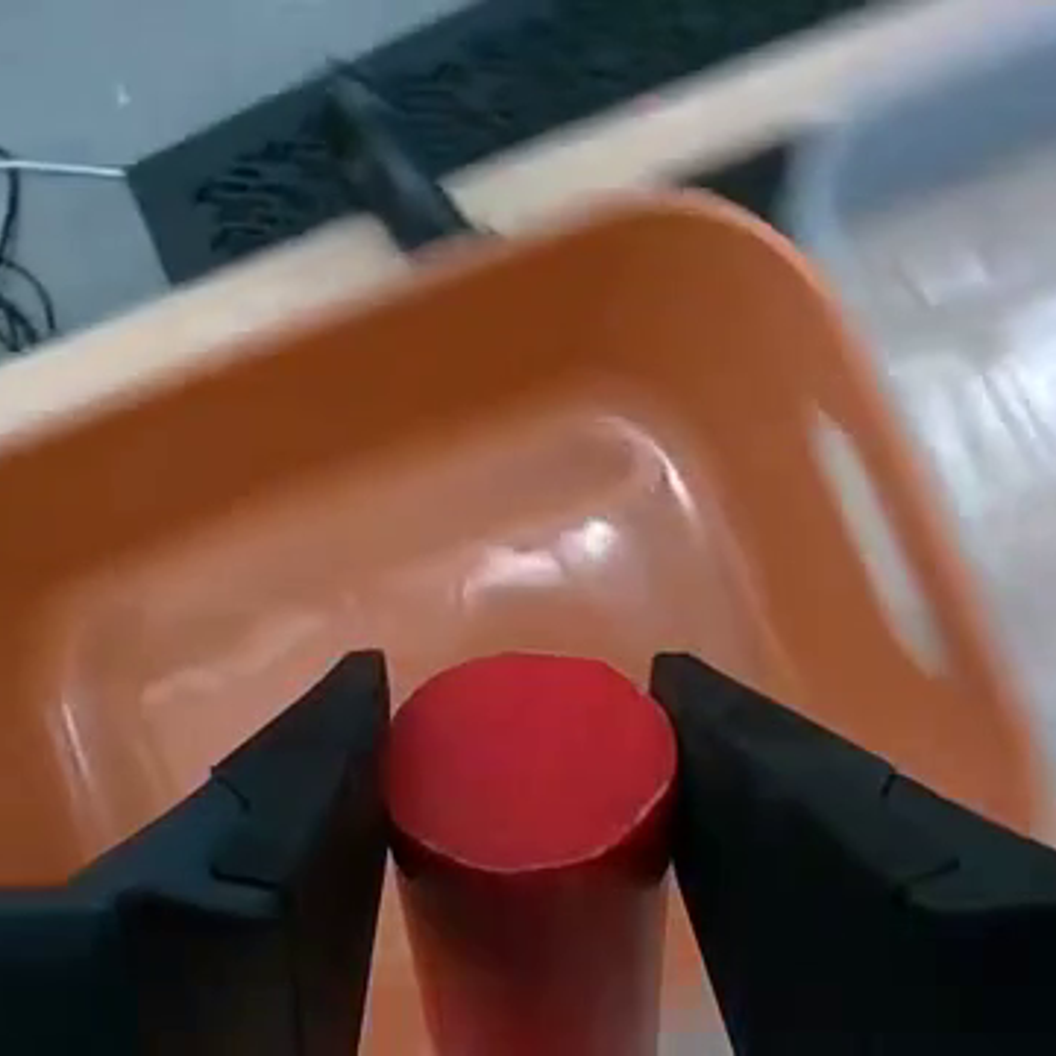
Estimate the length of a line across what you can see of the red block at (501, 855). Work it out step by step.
Actual size ≈ 2.6 cm
Edges: (394, 855), (667, 855)
Size in the image = 667 - 394 = 273 px
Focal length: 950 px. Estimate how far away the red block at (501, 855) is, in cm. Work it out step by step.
Depth = focal length · actual size / size in the image = 950 · 2.6 / 273 = 9.0 cm
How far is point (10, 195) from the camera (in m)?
1.22
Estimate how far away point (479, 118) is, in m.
0.52
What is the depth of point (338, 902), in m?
0.07
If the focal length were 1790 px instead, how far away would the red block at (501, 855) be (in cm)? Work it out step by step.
Depth = focal length · actual size / size in the image = 1790 · 2.6 / 273 = 17.0 cm
